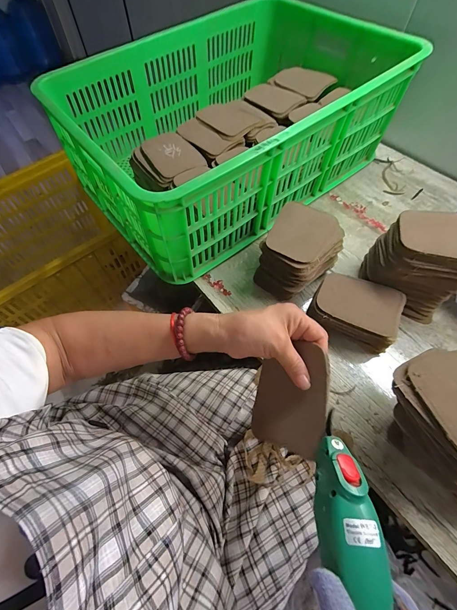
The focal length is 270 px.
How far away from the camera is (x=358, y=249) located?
0.569 metres

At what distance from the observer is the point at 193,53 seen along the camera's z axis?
2.200ft

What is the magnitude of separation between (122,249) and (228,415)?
96.5 centimetres

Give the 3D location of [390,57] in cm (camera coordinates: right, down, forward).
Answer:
(31.3, -48.7, 60.3)

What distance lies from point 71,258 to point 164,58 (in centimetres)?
52.5

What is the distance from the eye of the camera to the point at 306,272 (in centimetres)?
43.2

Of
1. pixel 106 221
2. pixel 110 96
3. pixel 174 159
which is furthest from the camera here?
pixel 106 221

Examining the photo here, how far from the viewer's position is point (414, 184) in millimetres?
671

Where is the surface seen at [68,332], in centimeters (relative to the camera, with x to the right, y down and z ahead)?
(-17.6, 3.0, 28.3)

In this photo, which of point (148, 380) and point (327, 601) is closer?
point (327, 601)

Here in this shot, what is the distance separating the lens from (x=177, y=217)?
0.379 m

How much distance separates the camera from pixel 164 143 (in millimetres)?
541

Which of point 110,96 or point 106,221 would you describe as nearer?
point 110,96

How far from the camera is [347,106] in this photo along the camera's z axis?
0.473 meters

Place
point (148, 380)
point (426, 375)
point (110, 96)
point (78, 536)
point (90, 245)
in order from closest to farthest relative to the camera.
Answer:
point (78, 536) → point (426, 375) → point (148, 380) → point (110, 96) → point (90, 245)

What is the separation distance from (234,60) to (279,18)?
12.5 cm

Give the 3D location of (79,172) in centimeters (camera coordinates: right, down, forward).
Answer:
(-34.2, -29.8, 61.3)

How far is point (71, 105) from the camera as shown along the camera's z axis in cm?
56.9

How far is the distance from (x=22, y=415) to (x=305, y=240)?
16.14 inches

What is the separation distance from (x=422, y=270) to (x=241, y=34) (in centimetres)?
73.0

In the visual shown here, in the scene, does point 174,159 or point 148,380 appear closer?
point 148,380

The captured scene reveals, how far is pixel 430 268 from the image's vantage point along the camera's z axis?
41.4cm

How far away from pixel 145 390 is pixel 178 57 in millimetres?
733
